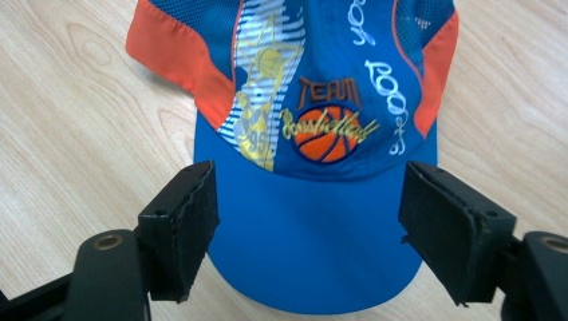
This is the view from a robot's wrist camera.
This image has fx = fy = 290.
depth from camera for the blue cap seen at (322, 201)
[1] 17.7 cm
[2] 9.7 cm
1
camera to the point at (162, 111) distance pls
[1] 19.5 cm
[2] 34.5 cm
1
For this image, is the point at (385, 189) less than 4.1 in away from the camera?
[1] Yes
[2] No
2
